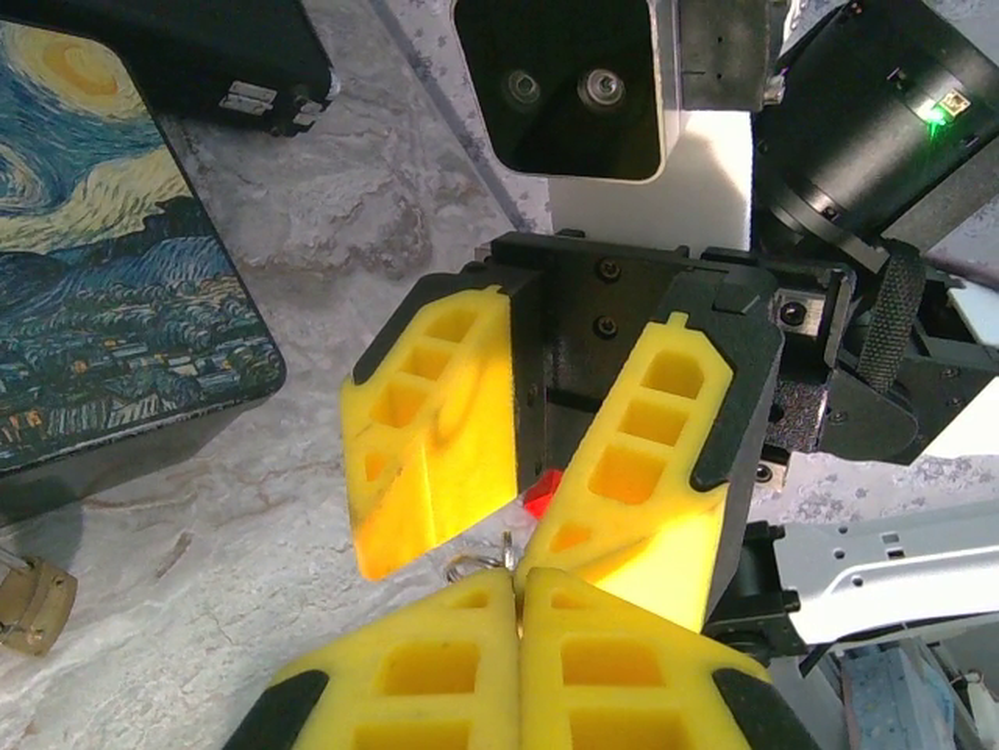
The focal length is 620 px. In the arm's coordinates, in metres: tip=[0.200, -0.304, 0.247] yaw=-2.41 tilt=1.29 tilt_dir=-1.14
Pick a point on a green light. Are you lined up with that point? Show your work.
Green light: pixel (937, 113)
Going straight down, the gripper lands: below the image
Offset right in the image ~ 0.068 m
Offset up in the image ~ 0.125 m
Image right, in the arm's axes = (cos(yaw), sin(yaw)) = (cos(-2.41), sin(-2.41)) = (-0.744, -0.668)
Image up, in the arm's axes = (-sin(yaw), cos(yaw)) = (0.668, -0.744)
Move = offset right * image right + offset up * image up = 0.068 * (-0.744, -0.668) + 0.125 * (0.668, -0.744) = (0.033, -0.138) m
Goal = tip + move = (0.200, -0.304) + (0.033, -0.138) = (0.233, -0.442) m
Distance to move = sqrt(0.033**2 + (-0.138)**2) = 0.142 m
Lined up (within 0.02 m)? 0.142 >= 0.02, so no
